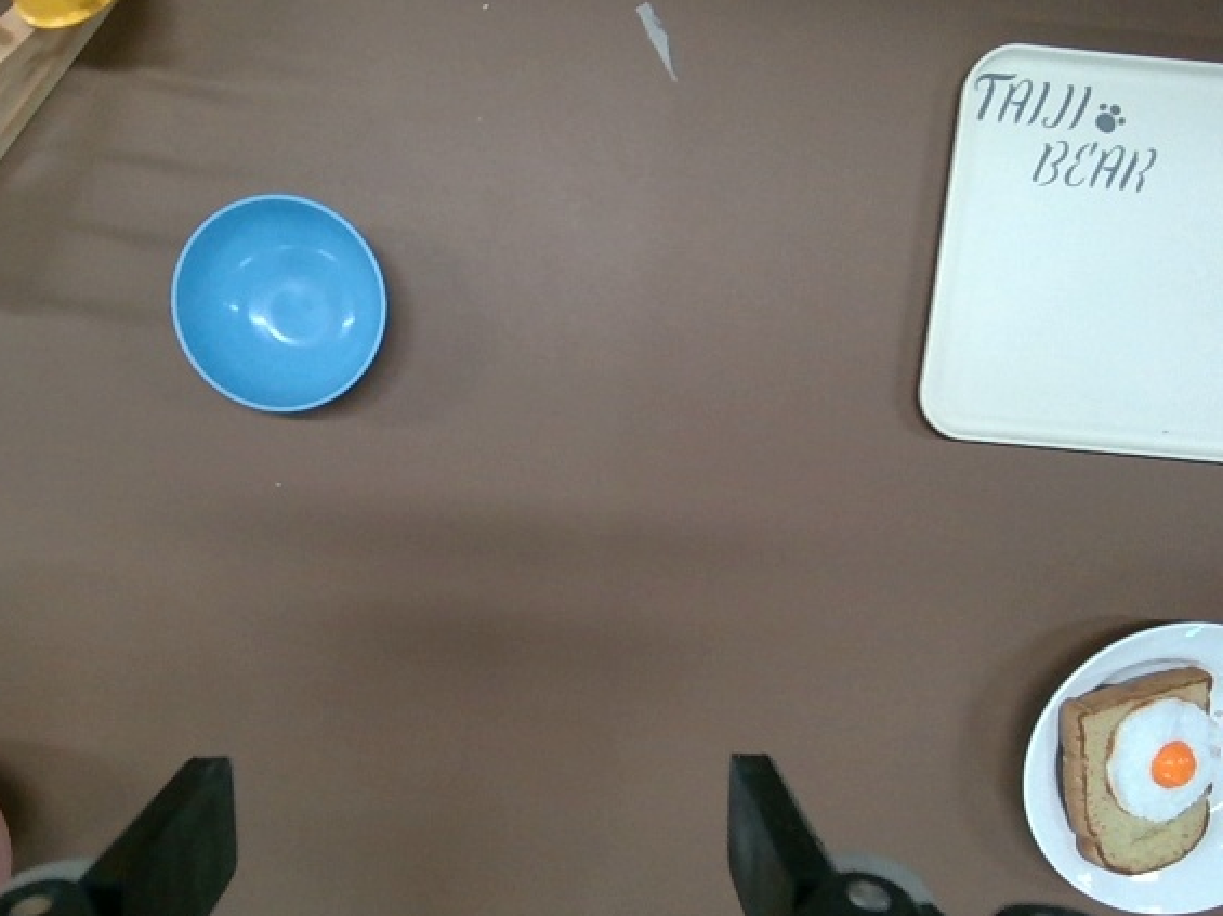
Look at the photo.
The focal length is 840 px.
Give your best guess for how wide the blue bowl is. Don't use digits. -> fourteen centimetres
